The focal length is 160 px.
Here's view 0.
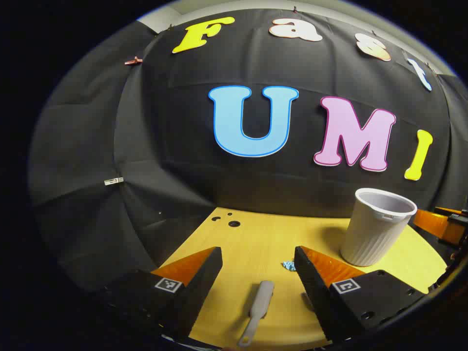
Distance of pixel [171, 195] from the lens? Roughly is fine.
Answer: 29 inches
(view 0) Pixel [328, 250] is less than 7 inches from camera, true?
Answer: no
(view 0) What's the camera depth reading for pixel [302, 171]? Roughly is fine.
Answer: 22 inches
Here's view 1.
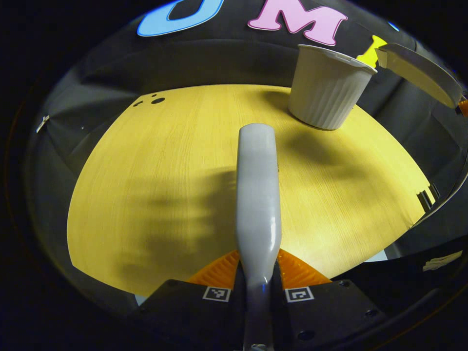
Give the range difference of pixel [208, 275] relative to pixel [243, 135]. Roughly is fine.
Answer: -2 inches
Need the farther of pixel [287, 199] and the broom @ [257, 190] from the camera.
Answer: pixel [287, 199]
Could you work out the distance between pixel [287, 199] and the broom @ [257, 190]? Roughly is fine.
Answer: 6 inches
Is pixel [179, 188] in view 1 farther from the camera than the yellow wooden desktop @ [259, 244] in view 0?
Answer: no
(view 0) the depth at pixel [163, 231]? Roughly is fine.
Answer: 28 inches
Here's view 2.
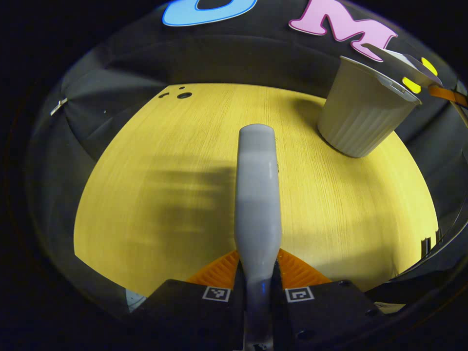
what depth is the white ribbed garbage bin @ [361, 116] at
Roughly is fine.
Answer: 9 inches
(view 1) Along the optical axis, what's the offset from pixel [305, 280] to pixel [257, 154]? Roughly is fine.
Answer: 2 inches
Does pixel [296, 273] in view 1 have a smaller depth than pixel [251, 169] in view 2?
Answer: yes
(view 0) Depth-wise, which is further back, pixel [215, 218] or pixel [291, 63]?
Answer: pixel [215, 218]
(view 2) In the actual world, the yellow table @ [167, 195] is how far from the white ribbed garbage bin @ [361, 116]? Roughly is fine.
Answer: 17 inches
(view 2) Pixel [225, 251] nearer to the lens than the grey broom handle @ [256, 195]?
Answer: no
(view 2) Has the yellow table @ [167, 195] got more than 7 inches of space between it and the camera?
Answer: yes
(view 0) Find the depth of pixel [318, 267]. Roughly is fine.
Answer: 4 inches
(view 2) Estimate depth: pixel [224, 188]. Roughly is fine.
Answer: 11 inches
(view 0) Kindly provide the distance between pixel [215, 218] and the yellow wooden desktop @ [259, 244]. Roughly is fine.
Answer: 11 inches
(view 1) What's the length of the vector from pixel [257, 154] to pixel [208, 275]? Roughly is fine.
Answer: 5 inches
